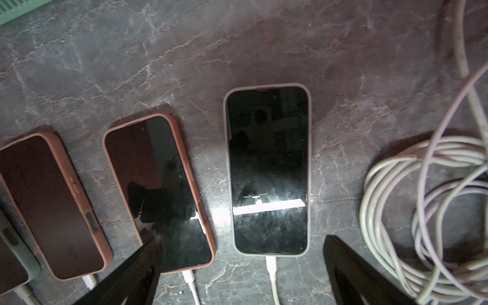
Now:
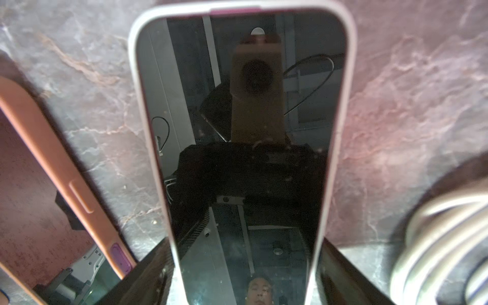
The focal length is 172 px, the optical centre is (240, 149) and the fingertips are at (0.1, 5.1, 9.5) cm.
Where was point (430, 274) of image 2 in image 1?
[375, 207]
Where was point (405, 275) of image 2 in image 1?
[364, 211]
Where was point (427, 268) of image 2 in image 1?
[373, 204]
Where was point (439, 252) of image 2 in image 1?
[377, 194]
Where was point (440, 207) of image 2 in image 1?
[374, 171]
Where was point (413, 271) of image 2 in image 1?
[368, 208]
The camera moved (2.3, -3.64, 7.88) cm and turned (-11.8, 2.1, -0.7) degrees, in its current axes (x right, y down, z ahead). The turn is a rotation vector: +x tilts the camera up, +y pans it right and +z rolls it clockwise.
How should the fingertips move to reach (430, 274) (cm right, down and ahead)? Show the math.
Same point in image 1: (375, 207)
Lens distortion: small
Corrected for the turn = (375, 207) rotated by (11.8, -2.1, 0.7) degrees = (359, 170)
Disparity in y = 170 - 274 = -104 px
Pixels from centre = 170 - 149 = 21 px
Depth = (focal length · move down - pixels from centre · move ahead) / disparity = (172 · (-3.64) - 21 · 7.88) / (-104) = (-626.08 - 165.48) / (-104) = -791.56 / (-104) = 7.6 cm
Right of the camera ≈ 8.4 cm
Down from the camera ≈ 5.2 cm
From the fingertips = (right, down, depth) - fingertips = (8.4, 5.2, 7.6) - (0.1, 5.1, 9.5) = (8.3, 0.1, -1.9) cm
Is that point where the fingertips would close? no
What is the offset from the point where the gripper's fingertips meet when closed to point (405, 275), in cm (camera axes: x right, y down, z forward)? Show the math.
Same point in image 1: (364, 211)
Lens distortion: small
Corrected for the turn = (364, 211) rotated by (11.8, -2.1, 0.7) degrees = (348, 174)
Disparity in y = 174 - 275 = -101 px
Pixels from centre = 174 - 149 = 25 px
Depth = (focal length · move down - pixels from centre · move ahead) / disparity = (172 · (-3.64) - 25 · 7.88) / (-101) = (-626.08 - 197) / (-101) = -823.08 / (-101) = 8.1 cm
Right of the camera ≈ 7.8 cm
Down from the camera ≈ 5.6 cm
From the fingertips = (right, down, depth) - fingertips = (7.8, 5.6, 8.1) - (0.1, 5.1, 9.5) = (7.7, 0.5, -1.4) cm
Is that point where the fingertips would close? no
